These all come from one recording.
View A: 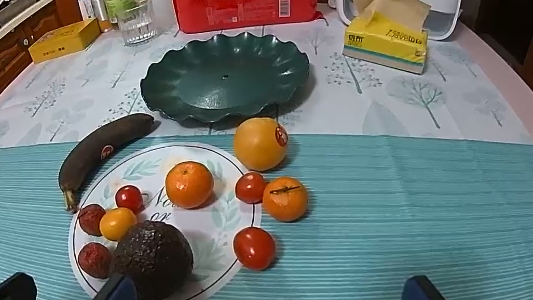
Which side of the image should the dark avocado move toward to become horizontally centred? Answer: Right.
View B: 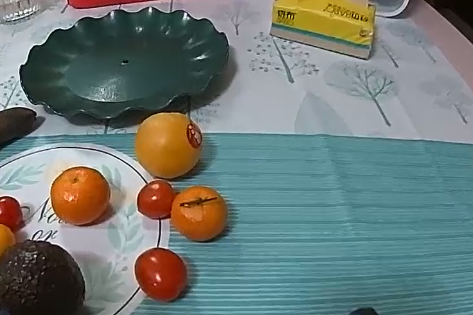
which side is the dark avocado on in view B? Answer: Left.
